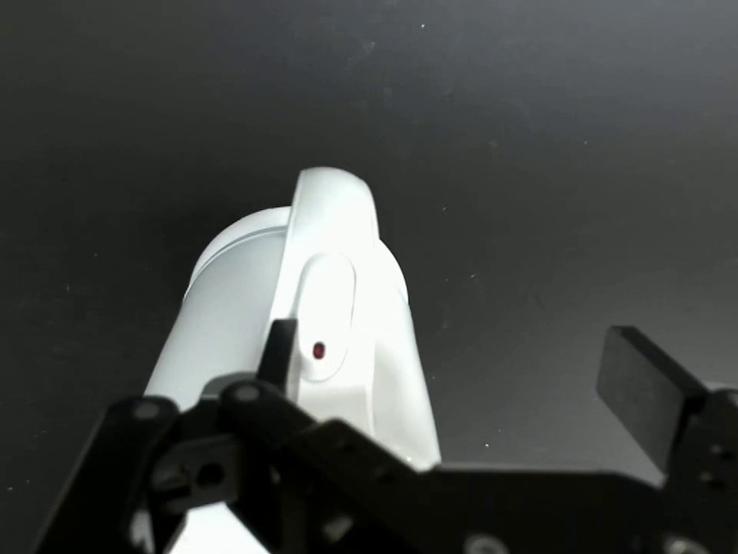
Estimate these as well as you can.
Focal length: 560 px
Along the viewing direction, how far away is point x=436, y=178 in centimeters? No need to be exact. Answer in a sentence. The distance from the camera to point x=436, y=178 comes out to 33 cm.
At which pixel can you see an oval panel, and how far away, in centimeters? x=327, y=300, 16 cm
